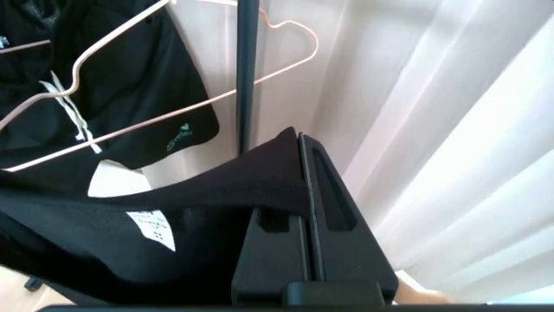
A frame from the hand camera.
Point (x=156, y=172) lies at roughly 100.3 cm from the camera.
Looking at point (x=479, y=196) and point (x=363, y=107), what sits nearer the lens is point (x=363, y=107).
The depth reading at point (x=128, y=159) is 63.5 cm.
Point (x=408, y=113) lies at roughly 59.6 cm from the camera.
